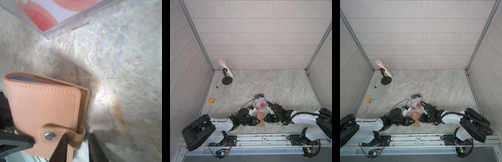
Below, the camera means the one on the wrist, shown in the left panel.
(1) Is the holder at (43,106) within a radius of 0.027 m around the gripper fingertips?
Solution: No
